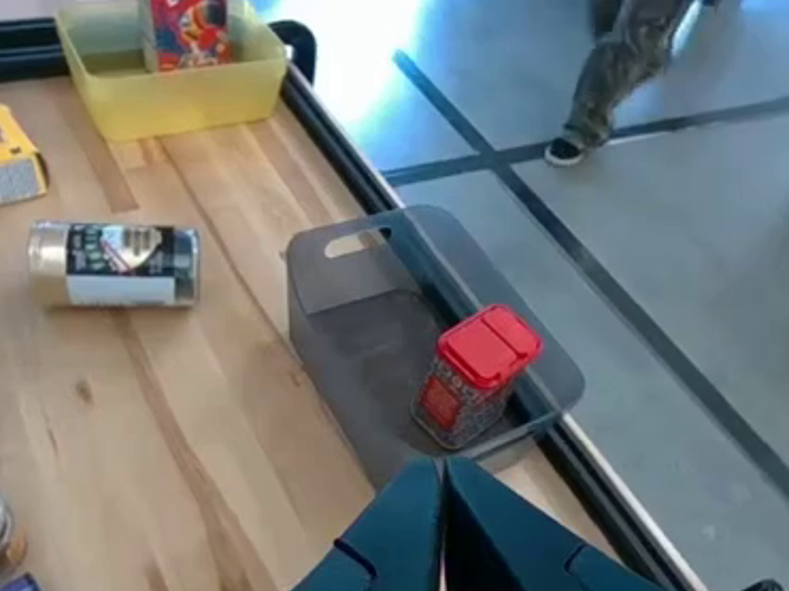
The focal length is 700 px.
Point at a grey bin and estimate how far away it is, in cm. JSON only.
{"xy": [379, 296], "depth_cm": 57.4}
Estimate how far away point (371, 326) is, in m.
0.552
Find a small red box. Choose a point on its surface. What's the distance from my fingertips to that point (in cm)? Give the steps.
Where the fingertips would meet: pixel (455, 497), depth: about 10.9 cm
Small red box: pixel (488, 349), depth: about 44.4 cm
Ahead = object depth - fingertip depth = 44.4 - 10.9 = 33.5 cm
Right of the fingertips: about 5.3 cm
Down from the fingertips: about -3.7 cm
Total distance = sqrt(ahead^2 + right^2 + down^2) = sqrt(33.5^2 + 5.3^2 + (-3.7)^2) = 34.1 cm
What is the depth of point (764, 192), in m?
2.391
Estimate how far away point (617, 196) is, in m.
2.214
